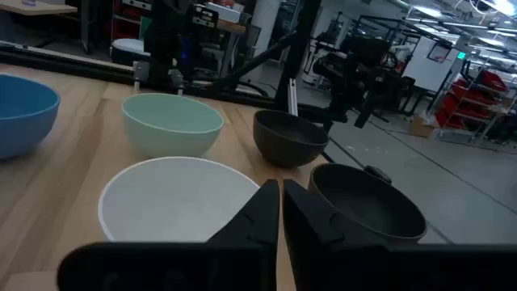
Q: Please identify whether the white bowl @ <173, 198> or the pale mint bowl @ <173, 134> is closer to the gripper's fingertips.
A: white bowl
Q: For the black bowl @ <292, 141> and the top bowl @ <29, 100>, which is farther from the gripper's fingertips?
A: top bowl
